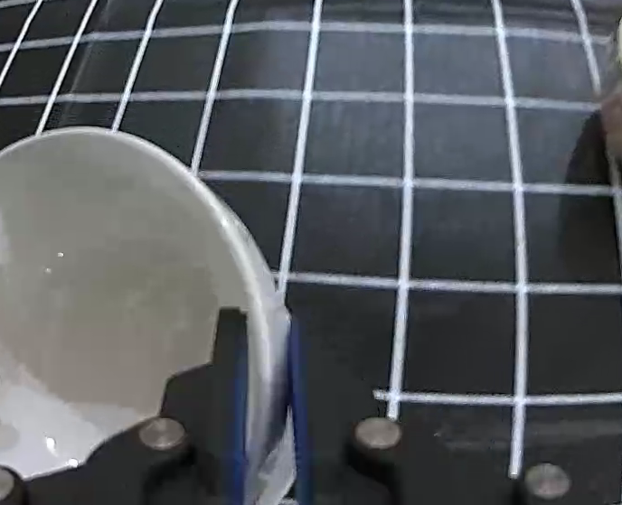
1. depth from camera for the point at column 103, row 213
146 millimeters.
2. Give me the range from the camera to the point at column 381, row 126.
256 millimeters.
3. Depth-wise, the point at column 55, row 343 or the point at column 588, row 306: which comes first?
The point at column 55, row 343.
4. Estimate the camera's range to the point at column 39, row 427.
147 millimeters.
5. how much further back is the point at column 167, row 83 compared to the point at column 593, row 155
44 millimeters.
6. In the actual world, the point at column 39, row 427 is how far from the point at column 381, row 126?
195 millimeters.
